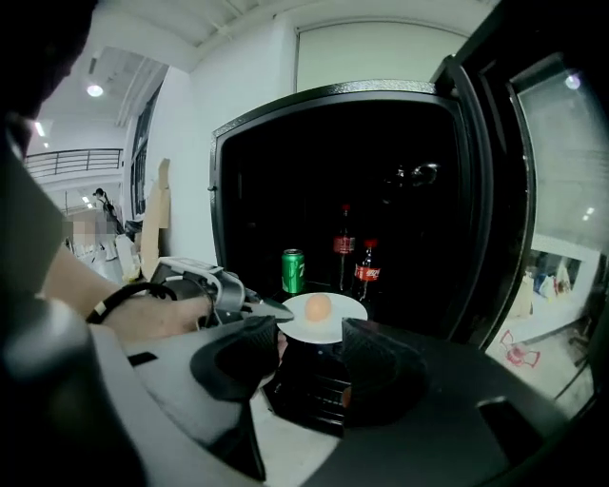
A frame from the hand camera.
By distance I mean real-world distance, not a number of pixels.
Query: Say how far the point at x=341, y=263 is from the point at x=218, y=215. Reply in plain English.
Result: Around 0.297m.
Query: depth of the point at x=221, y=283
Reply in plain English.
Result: I'd estimate 0.124m.
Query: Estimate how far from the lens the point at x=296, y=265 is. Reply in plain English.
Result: About 0.364m.
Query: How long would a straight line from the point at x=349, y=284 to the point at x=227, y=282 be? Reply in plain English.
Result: 0.325m or so.
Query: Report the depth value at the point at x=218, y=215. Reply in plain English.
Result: Around 0.216m.
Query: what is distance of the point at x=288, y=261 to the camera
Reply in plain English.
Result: I'd say 0.362m.
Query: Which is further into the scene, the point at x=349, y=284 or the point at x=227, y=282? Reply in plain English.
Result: The point at x=349, y=284 is further.
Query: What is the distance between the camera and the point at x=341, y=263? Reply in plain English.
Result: 0.368m, roughly.
